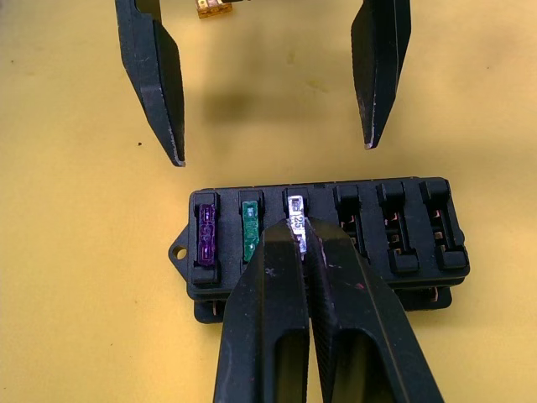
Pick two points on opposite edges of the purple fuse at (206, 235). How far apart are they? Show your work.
Actual size ≈ 2.1 cm
Opposite edges: (206, 266), (207, 204)
Apparent size = √((207 − 206)² + (266 − 204)²) = 62 px
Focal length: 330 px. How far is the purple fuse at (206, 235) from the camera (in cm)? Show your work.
Depth = focal length × actual size ÷ apparent size = 330 × 2.1 ÷ 62 = 11.2 cm
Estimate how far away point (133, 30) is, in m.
0.108
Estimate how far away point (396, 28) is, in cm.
11.1
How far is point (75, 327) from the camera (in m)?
0.126
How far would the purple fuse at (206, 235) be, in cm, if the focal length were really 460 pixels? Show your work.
Depth = focal length × actual size ÷ apparent size = 460 × 2.1 ÷ 62 = 15.6 cm
